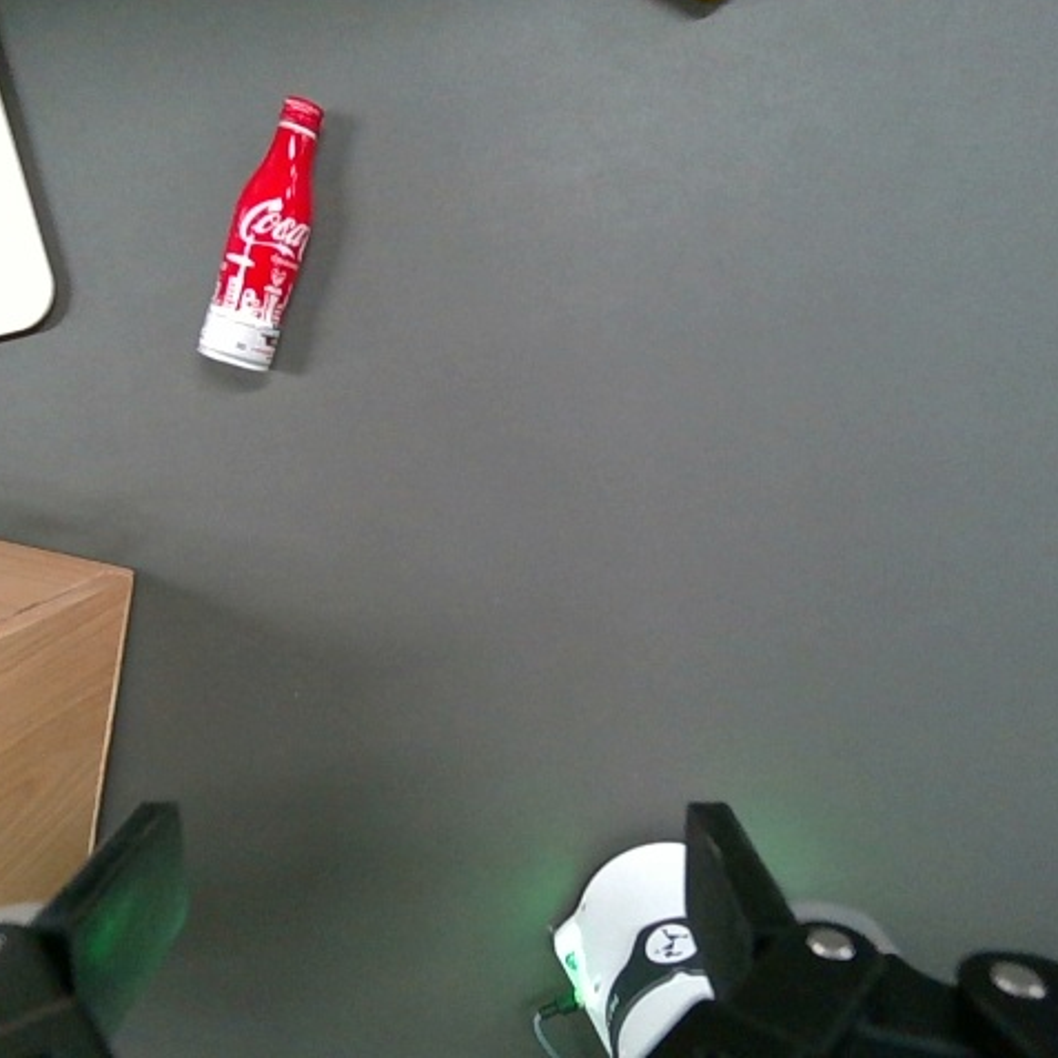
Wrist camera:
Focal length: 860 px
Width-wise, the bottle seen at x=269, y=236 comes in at 2 in.
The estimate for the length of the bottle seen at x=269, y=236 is 7 in.
